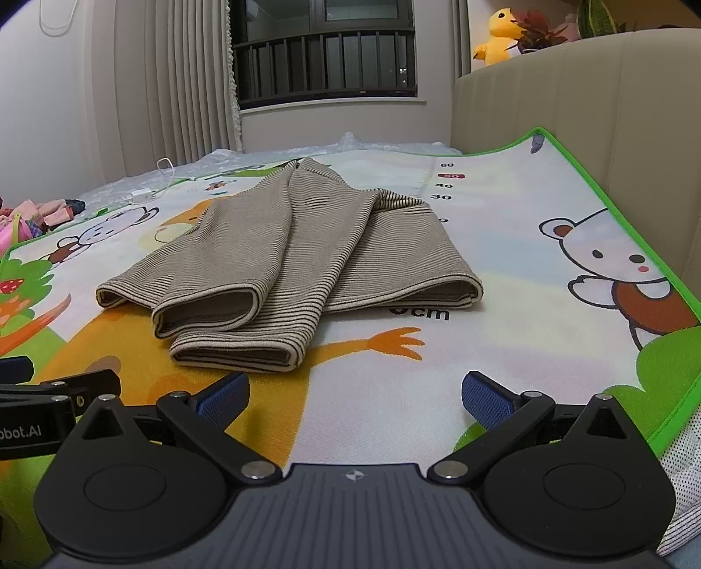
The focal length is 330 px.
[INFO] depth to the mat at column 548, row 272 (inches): 10
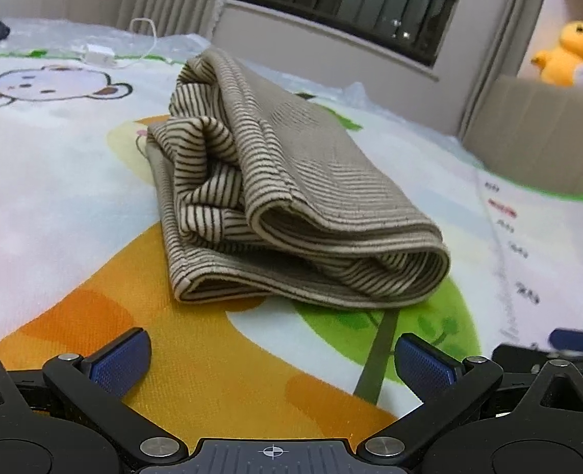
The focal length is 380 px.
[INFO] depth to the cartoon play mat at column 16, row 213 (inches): 7
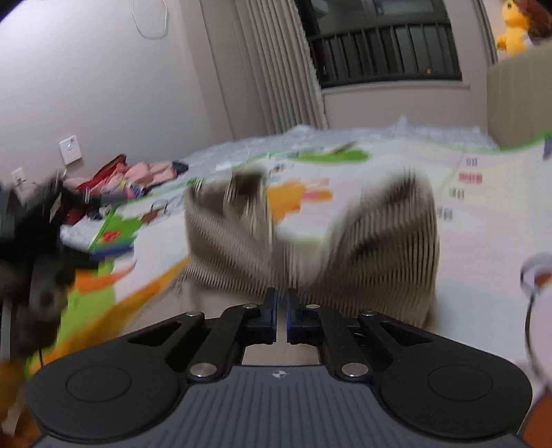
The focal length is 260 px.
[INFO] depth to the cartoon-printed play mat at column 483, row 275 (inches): 8
